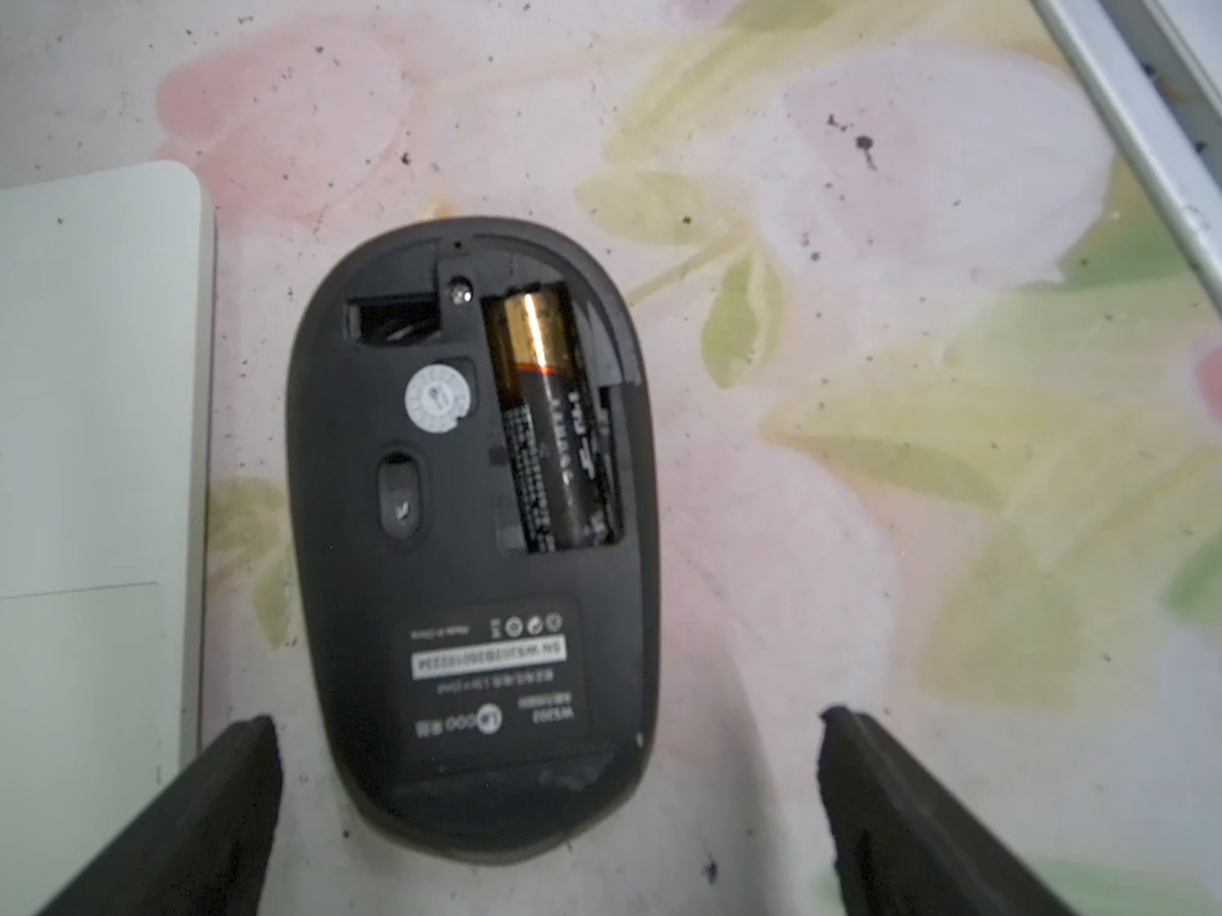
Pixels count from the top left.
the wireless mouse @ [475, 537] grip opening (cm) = 6
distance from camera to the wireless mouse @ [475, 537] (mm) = 105
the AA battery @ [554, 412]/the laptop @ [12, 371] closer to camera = AA battery
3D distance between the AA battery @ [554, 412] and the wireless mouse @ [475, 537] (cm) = 2
